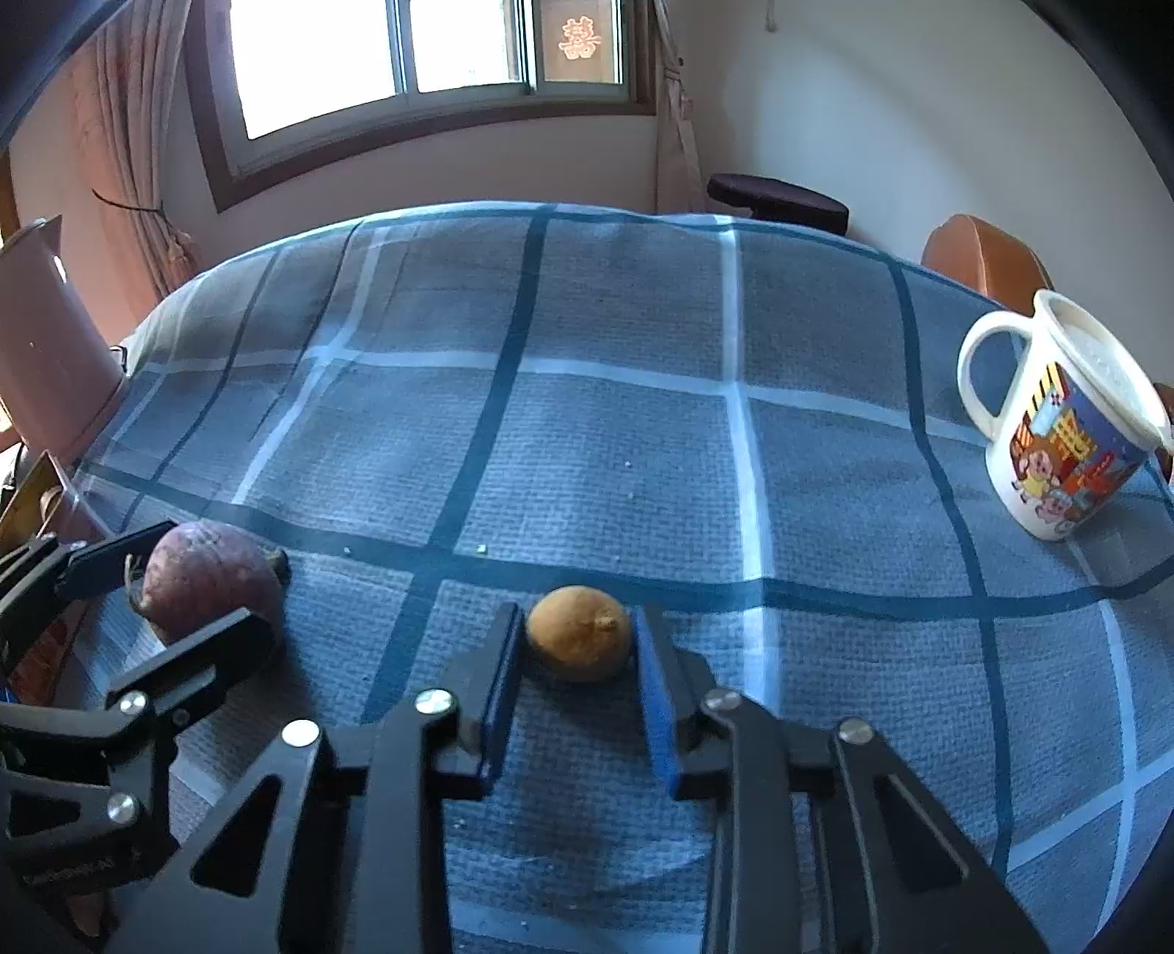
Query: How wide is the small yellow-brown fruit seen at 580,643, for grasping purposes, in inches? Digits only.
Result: 1
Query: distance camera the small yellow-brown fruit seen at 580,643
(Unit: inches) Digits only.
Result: 4
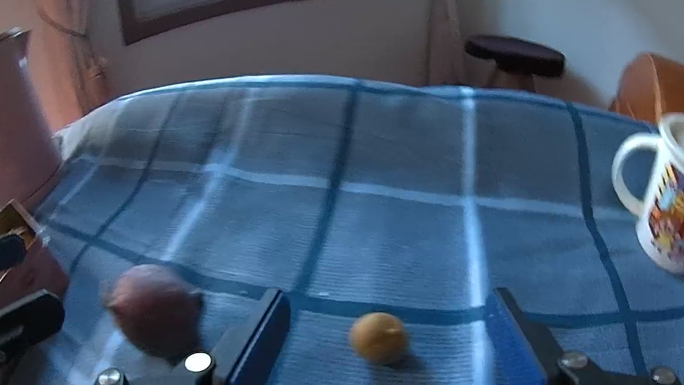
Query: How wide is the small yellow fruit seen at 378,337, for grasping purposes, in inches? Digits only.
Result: 1
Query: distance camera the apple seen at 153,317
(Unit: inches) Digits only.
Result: 5
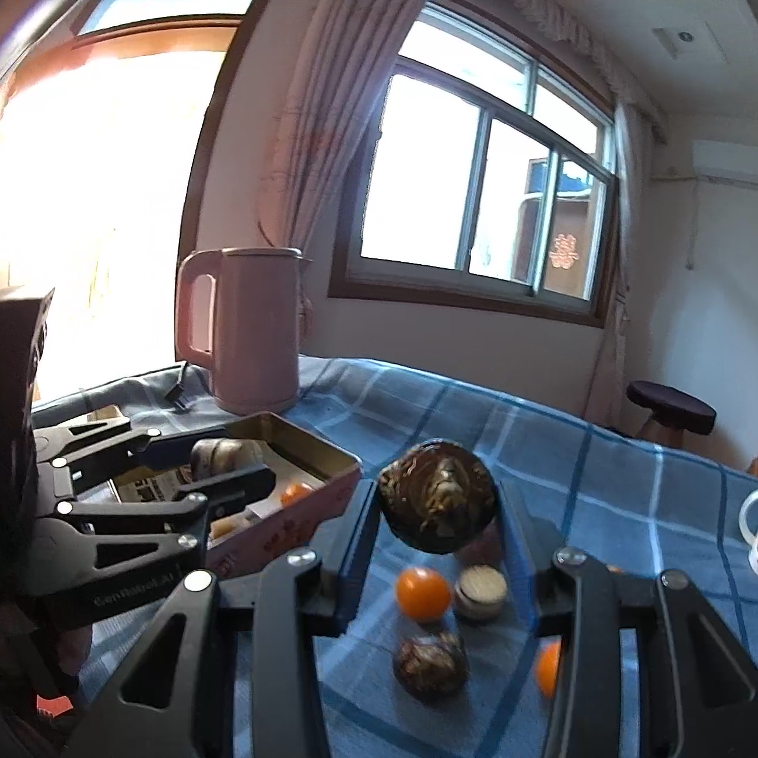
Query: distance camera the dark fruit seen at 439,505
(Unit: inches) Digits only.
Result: 4
